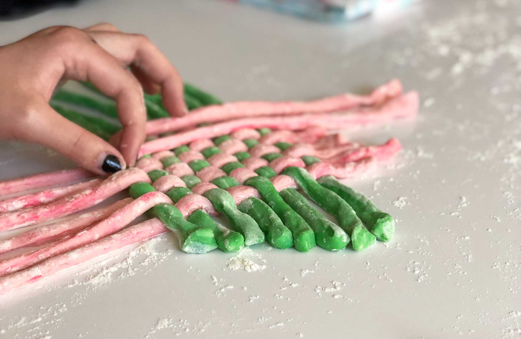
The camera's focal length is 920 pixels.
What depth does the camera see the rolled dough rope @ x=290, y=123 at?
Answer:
473 mm
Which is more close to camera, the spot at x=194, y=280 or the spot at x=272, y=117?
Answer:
The spot at x=194, y=280
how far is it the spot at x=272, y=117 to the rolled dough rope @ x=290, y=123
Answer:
11 mm
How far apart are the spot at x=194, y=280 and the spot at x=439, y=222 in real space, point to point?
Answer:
115 mm
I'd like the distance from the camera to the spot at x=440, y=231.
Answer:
400 mm
